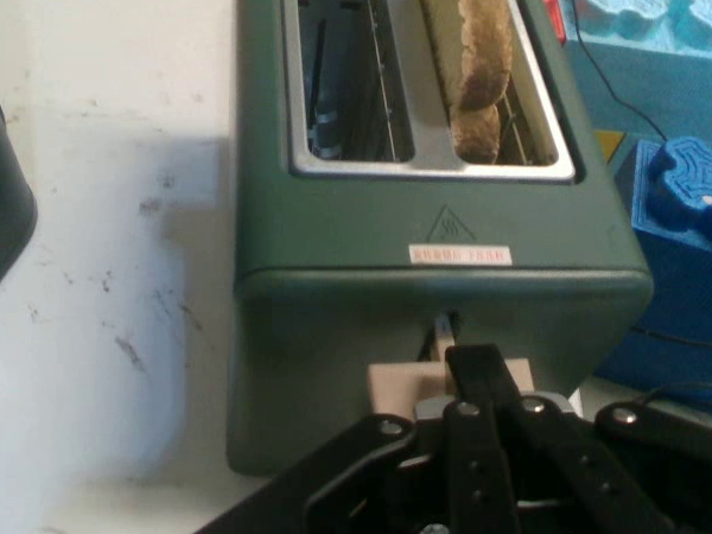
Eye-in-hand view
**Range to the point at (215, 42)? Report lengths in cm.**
50.8

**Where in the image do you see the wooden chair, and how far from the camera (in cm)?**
not in the image

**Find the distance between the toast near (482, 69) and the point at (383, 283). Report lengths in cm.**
7.6

